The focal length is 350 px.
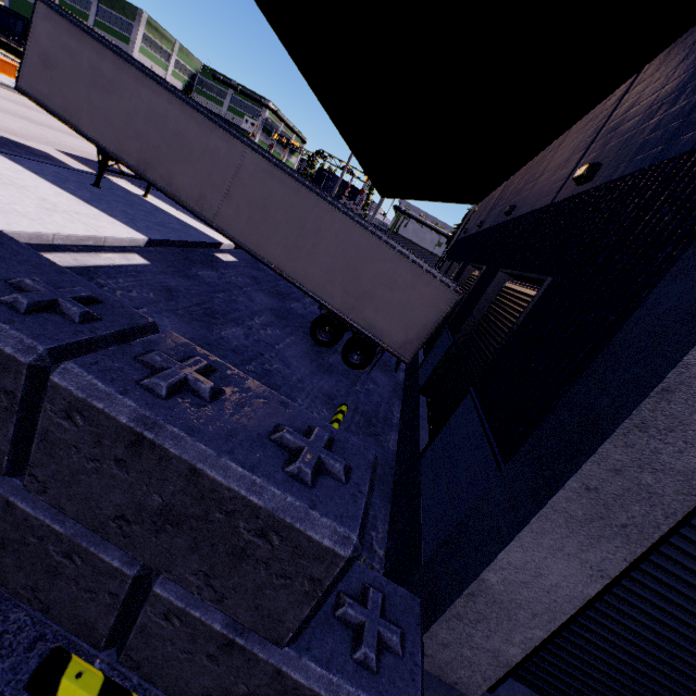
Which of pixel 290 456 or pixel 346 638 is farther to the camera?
pixel 346 638

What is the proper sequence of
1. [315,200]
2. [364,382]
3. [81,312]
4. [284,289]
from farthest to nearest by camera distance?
1. [284,289]
2. [364,382]
3. [315,200]
4. [81,312]

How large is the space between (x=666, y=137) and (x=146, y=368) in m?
5.88

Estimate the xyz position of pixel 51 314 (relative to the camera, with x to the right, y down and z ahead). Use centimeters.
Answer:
(-188, -21, 220)

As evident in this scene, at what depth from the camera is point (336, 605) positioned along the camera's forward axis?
8.34 feet

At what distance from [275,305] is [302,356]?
10.5 feet

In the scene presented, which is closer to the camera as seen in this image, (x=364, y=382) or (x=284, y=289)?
(x=364, y=382)

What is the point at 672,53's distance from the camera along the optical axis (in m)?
5.25

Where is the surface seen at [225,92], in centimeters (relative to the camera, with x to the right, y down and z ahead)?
(-2505, -5221, 7125)

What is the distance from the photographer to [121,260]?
890 cm

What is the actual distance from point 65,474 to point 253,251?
32.0 ft

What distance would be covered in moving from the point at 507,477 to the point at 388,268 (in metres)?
8.11

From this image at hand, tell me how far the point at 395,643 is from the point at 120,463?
88.0 inches

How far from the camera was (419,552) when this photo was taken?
4176mm

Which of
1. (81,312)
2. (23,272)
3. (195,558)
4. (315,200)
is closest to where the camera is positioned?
(195,558)

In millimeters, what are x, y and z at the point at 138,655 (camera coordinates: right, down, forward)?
(-1415, 2076, 2352)

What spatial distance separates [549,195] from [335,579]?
8.41 meters

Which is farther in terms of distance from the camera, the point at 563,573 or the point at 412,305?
the point at 412,305

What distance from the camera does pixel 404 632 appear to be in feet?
8.58

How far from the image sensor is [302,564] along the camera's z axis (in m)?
1.88

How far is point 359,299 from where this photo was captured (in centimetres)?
1070

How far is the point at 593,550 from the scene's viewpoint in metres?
2.41

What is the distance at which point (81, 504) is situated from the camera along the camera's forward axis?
208 cm
